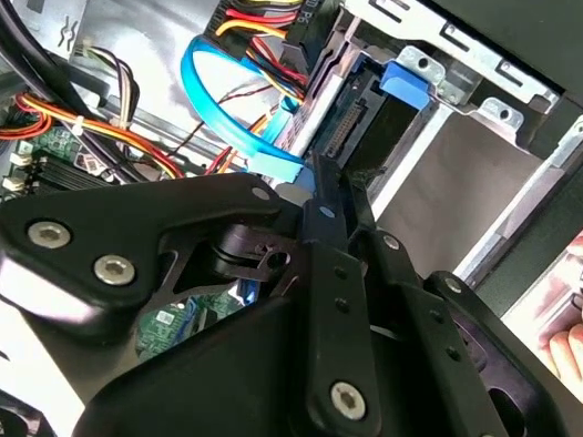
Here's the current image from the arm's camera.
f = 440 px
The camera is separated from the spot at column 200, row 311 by 346 millimetres.
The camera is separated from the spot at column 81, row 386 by 64 millimetres.
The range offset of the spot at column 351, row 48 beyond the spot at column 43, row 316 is 94 millimetres.
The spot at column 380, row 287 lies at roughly 107 millimetres from the camera.
